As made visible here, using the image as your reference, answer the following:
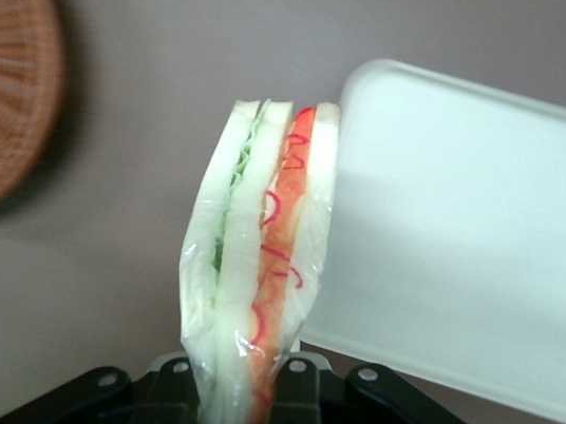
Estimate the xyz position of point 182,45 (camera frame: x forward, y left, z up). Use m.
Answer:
(0.357, 0.090, 0.148)

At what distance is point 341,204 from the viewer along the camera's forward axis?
370 mm

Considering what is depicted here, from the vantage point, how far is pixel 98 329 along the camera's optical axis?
0.420m

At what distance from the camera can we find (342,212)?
371 mm

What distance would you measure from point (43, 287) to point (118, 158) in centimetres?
16.0

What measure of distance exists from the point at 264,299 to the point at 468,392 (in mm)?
356

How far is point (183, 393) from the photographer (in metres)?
0.106

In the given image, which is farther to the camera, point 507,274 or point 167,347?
point 167,347

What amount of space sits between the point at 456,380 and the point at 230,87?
0.343 meters

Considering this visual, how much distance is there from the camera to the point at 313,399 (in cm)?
10.1

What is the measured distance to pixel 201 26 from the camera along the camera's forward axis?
1.157ft

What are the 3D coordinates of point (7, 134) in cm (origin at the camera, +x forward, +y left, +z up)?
(36.6, 25.1, 7.1)

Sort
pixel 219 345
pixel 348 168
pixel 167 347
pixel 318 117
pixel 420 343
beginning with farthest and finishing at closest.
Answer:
pixel 167 347
pixel 420 343
pixel 348 168
pixel 318 117
pixel 219 345

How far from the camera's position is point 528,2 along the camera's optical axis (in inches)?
12.89

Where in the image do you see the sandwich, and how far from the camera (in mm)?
(258, 282), 124 mm

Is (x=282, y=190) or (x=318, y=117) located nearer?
(x=282, y=190)

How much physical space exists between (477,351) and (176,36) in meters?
0.396

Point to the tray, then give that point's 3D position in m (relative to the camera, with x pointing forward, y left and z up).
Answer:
[485, 251], at (0.366, -0.179, -0.035)

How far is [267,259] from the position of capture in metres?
0.129
